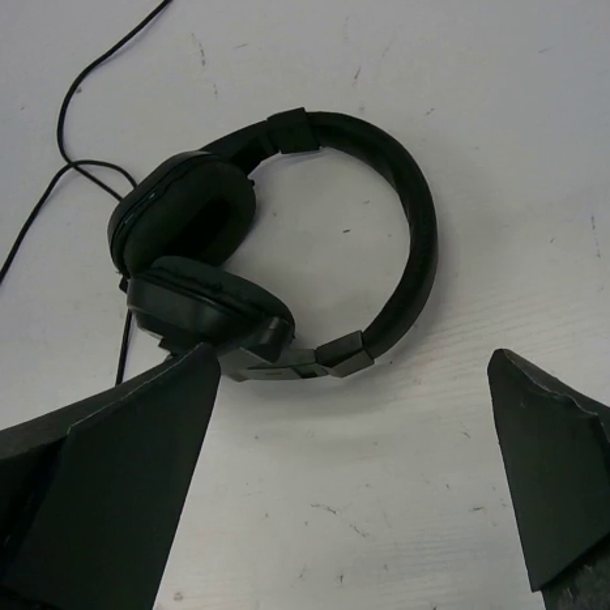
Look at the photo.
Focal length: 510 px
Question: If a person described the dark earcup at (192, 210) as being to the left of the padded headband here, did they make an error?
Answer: no

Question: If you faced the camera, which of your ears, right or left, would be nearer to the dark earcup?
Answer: right

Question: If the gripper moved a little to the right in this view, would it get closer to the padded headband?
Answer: no

